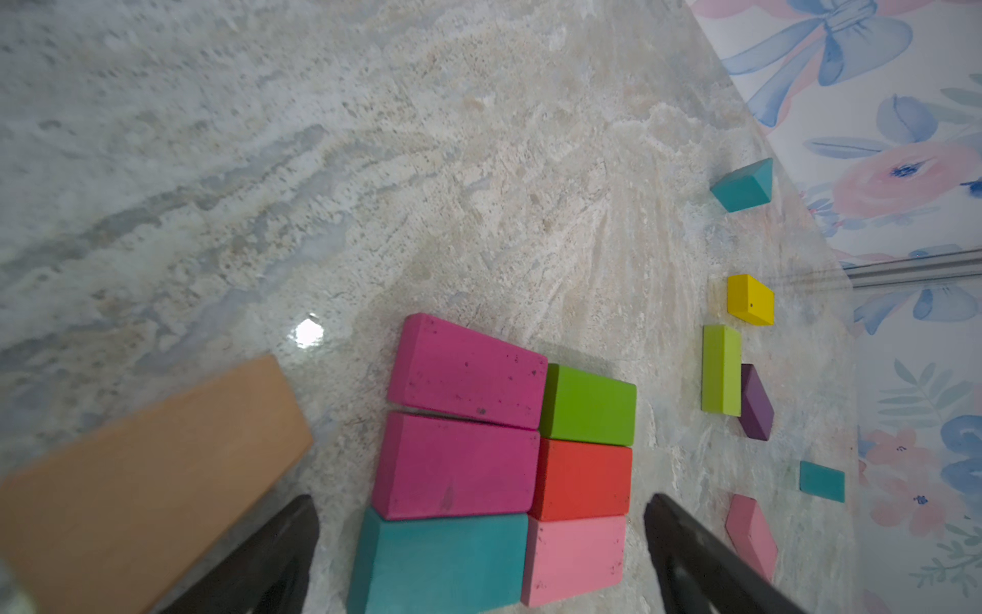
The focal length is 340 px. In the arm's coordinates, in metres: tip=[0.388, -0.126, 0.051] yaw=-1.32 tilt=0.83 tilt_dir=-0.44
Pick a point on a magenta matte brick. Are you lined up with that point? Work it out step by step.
Magenta matte brick: at (465, 374)
Spot straight below the gripper: (444, 483)
Offset right in the image ≈ 0.007 m
Offset up in the image ≈ 0.033 m
Image right, in the arm's axes = (cos(yaw), sin(yaw)) = (cos(-1.32), sin(-1.32)) = (0.248, -0.969)
Image up, in the arm's axes = (-sin(yaw), cos(yaw)) = (0.969, 0.248)
Move = offset right × image right + offset up × image up = 0.007 × (0.248, -0.969) + 0.033 × (0.969, 0.248) = (0.034, 0.001) m
Target = tip + move = (0.388, -0.126) + (0.034, 0.001) = (0.422, -0.125) m
Distance to move = √(0.034² + 0.001²) = 0.034 m
Lined up (within 0.02 m)? 0.034 ≥ 0.02, so no
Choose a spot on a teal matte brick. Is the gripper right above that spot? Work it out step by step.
Teal matte brick: at (741, 190)
Spot straight below the gripper: (444, 483)
Offset right in the image ≈ 0.262 m
Offset up in the image ≈ 0.165 m
Image right, in the arm's axes = (cos(yaw), sin(yaw)) = (cos(-1.32), sin(-1.32)) = (0.248, -0.969)
Image up, in the arm's axes = (-sin(yaw), cos(yaw)) = (0.969, 0.248)
Move = offset right × image right + offset up × image up = 0.262 × (0.248, -0.969) + 0.165 × (0.969, 0.248) = (0.225, -0.213) m
Target = tip + move = (0.388, -0.126) + (0.225, -0.213) = (0.613, -0.339) m
Distance to move = √(0.225² + (-0.213)²) = 0.310 m
Lined up (within 0.02 m)? 0.310 ≥ 0.02, so no
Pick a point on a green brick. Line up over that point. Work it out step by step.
Green brick: at (588, 403)
Spot straight below the gripper: (444, 483)
Offset right in the image ≈ 0.073 m
Offset up in the image ≈ 0.019 m
Image right, in the arm's axes = (cos(yaw), sin(yaw)) = (cos(-1.32), sin(-1.32)) = (0.248, -0.969)
Image up, in the arm's axes = (-sin(yaw), cos(yaw)) = (0.969, 0.248)
Move = offset right × image right + offset up × image up = 0.073 × (0.248, -0.969) + 0.019 × (0.969, 0.248) = (0.037, -0.066) m
Target = tip + move = (0.388, -0.126) + (0.037, -0.066) = (0.425, -0.192) m
Distance to move = √(0.037² + (-0.066)²) = 0.076 m
Lined up to begin with (within 0.02 m)? 0.076 ≥ 0.02, so no
